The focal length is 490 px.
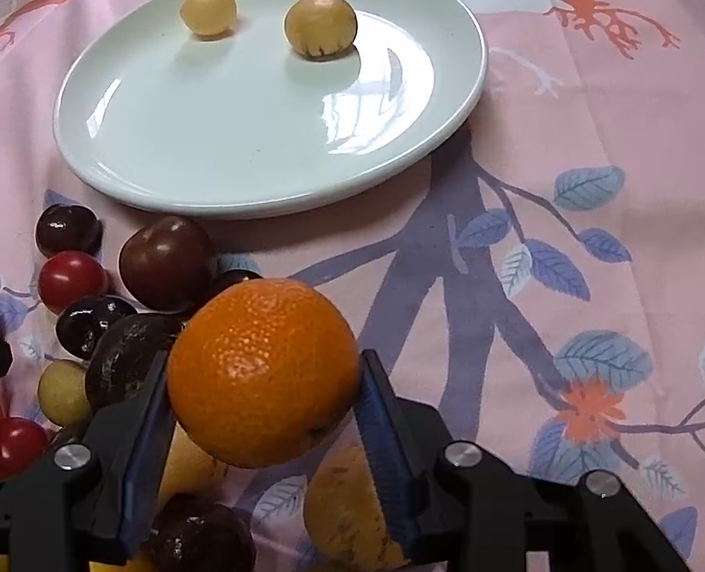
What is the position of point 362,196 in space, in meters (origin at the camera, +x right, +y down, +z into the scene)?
(0.005, -0.041, 0.222)

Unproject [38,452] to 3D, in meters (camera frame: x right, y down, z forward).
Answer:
(-0.112, 0.065, 0.144)

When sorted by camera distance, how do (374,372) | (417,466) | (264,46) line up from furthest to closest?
(264,46) → (374,372) → (417,466)

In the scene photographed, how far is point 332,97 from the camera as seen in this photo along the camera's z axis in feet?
0.841

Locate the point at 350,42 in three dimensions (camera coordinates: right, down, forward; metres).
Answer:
(0.003, -0.147, 0.270)

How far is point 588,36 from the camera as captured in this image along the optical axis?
277 mm

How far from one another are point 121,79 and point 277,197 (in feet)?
0.604

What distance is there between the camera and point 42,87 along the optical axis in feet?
0.982

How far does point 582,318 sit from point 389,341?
0.081 m

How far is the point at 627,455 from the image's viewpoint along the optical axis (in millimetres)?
151

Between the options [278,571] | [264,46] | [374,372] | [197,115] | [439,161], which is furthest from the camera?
[264,46]

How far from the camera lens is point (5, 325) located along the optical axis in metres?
0.193

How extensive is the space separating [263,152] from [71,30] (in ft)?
0.952

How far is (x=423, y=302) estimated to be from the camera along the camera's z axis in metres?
0.194

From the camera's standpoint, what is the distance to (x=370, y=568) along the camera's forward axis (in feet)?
0.403

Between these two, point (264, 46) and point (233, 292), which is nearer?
point (233, 292)

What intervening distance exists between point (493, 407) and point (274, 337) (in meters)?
0.102

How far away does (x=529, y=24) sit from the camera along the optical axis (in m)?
0.289

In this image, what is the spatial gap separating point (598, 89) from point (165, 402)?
0.923 ft

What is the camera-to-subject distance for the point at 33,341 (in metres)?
0.189

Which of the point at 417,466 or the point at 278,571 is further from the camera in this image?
the point at 278,571

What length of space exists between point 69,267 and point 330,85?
0.173m

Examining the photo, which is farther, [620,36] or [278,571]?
[620,36]
